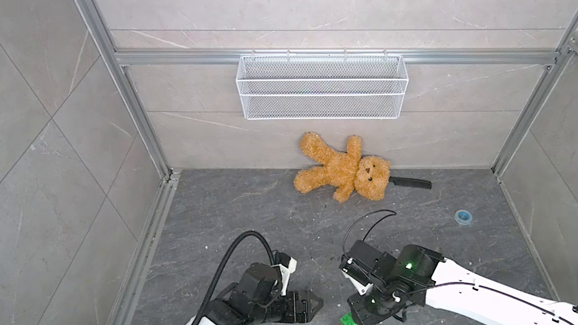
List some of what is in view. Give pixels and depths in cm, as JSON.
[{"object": "brown teddy bear", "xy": [350, 173], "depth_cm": 113.6}, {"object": "blue tape roll", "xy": [462, 217], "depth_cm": 110.1}, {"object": "white wire mesh basket", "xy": [383, 88], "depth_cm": 90.7}, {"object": "black comb", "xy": [425, 184], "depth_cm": 119.9}]
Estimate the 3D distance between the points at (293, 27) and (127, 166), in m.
0.620
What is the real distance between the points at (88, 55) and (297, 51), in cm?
51.9
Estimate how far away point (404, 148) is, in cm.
120.2
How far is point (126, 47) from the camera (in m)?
0.931
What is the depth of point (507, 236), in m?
1.063
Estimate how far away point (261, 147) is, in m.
1.186
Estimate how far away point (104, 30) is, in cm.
87.0
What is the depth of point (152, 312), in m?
0.909
